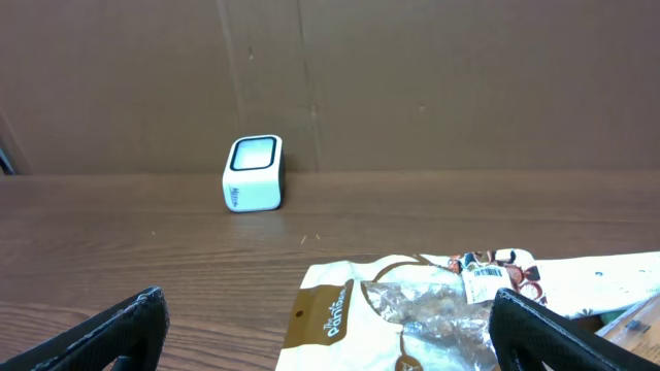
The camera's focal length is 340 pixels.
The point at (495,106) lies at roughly 21 inches from the camera.
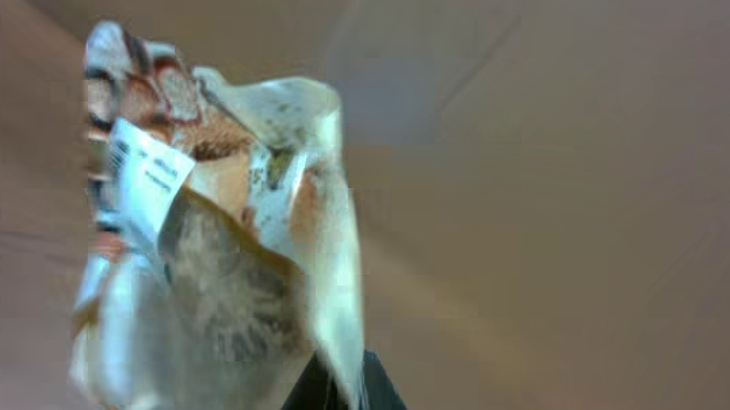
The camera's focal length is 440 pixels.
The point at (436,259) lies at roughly 25 inches from the camera.
